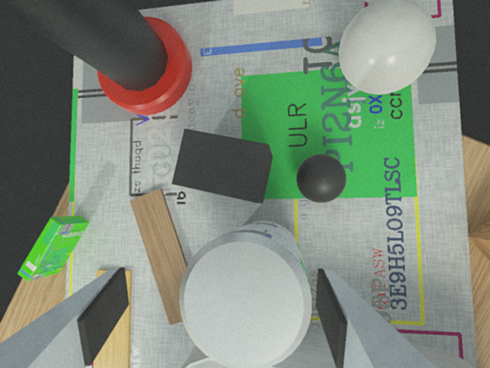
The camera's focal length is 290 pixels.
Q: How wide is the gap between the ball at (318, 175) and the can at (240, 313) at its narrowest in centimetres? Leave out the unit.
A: 3.1
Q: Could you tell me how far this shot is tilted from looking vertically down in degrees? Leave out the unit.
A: 10
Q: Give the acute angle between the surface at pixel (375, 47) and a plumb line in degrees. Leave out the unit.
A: 54
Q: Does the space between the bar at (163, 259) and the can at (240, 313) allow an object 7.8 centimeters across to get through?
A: no
